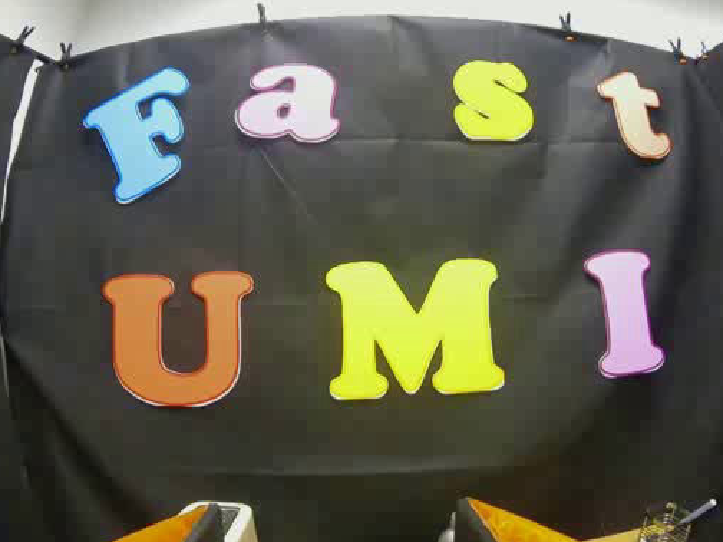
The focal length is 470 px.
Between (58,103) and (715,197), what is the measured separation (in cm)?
157.1

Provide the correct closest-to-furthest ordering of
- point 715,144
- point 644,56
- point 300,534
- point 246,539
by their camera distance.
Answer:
point 246,539 → point 300,534 → point 715,144 → point 644,56

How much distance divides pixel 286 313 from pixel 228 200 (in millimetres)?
276

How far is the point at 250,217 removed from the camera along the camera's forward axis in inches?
33.61

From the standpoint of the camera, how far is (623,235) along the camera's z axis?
2.866 ft

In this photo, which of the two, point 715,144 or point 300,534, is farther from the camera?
point 715,144

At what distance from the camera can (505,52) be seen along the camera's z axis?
980mm

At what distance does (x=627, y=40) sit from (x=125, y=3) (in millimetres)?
1555

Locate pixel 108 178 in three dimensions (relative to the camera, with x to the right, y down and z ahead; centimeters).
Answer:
(-53.0, -23.4, 85.0)

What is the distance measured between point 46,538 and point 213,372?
0.582 m

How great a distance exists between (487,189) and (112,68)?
945mm

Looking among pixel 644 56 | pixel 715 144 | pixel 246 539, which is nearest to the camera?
pixel 246 539

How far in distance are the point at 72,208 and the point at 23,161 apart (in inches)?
9.27

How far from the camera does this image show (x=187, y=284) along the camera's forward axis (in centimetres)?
82.1

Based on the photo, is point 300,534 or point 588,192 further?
point 588,192

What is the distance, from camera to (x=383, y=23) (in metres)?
0.979

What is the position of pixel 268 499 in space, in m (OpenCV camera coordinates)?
(-0.174, 0.486, 0.752)

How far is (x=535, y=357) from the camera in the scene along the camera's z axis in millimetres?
831

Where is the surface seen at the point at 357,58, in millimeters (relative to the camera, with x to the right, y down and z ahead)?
(-5, -554, 947)

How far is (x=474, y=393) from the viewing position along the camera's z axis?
0.816 metres

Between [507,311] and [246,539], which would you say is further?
[507,311]

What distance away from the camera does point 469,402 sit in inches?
31.88

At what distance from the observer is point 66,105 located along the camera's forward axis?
0.884 metres
